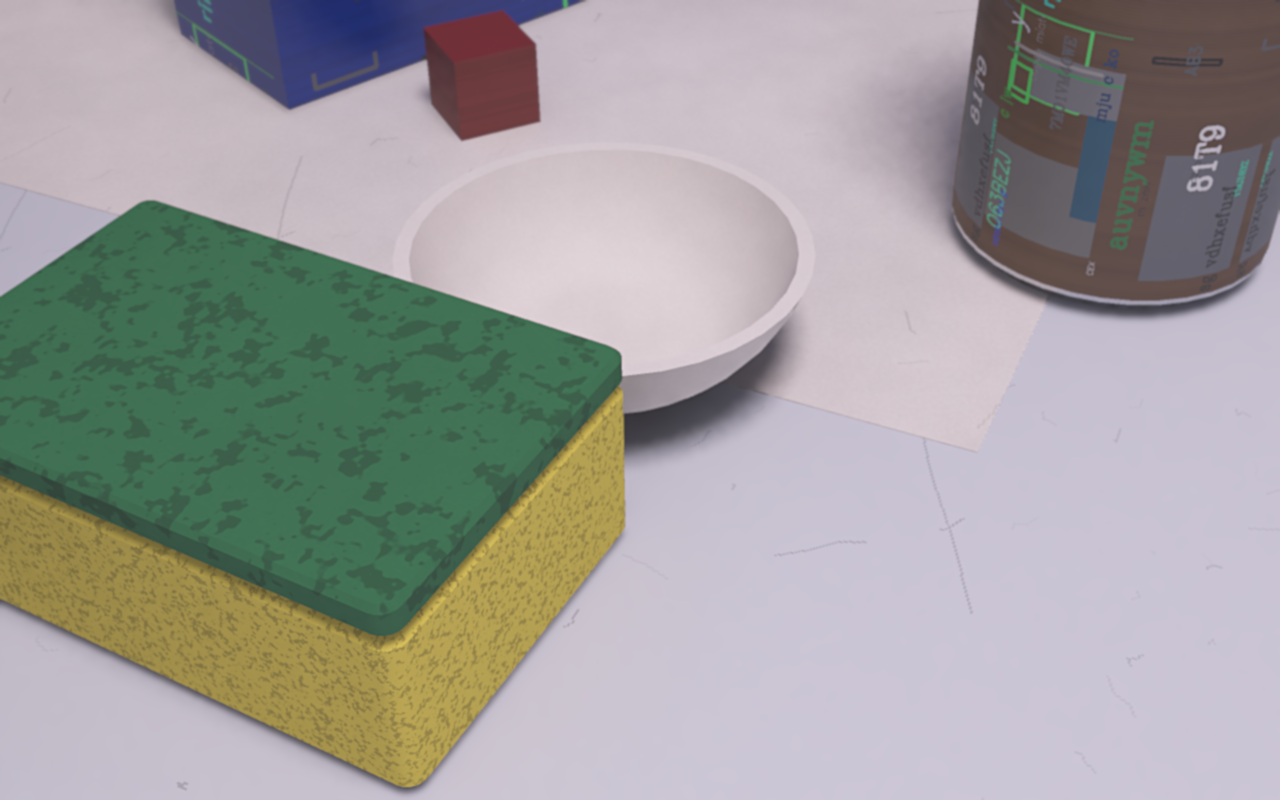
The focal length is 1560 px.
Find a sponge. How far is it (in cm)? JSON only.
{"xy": [299, 479], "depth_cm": 22.0}
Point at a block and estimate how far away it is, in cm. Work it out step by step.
Location: (482, 74)
Opposite edges: (471, 17), (496, 132)
Size in the image = √((496 - 471)² + (132 - 17)²) = 118 px
Physical size ≈ 2.8 cm
Depth = focal length · physical size / size in the image = 1560 · 2.8 / 118 = 37.0 cm
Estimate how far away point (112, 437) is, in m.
0.228
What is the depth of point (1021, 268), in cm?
31.6
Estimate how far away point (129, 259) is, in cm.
26.4
